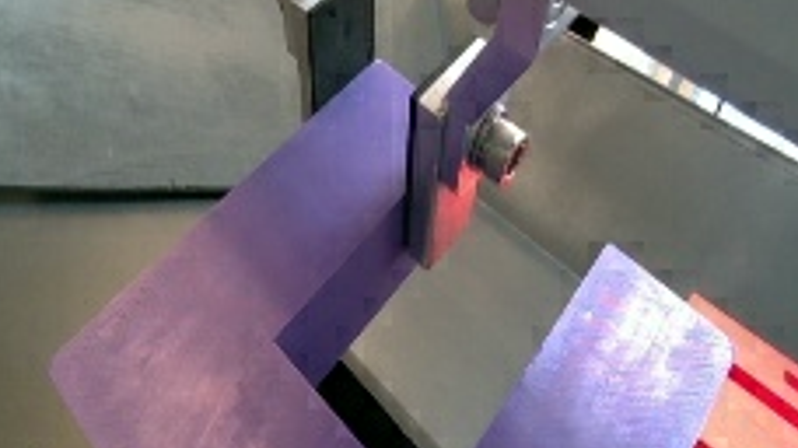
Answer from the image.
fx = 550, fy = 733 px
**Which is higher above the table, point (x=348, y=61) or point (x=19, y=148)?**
Point (x=348, y=61).

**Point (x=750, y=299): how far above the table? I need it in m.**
About 0.059 m.

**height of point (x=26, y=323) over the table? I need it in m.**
About 0.000 m.

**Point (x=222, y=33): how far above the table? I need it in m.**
About 0.059 m.

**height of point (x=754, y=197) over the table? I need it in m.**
About 0.112 m.

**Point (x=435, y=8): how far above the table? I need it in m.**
About 0.111 m.

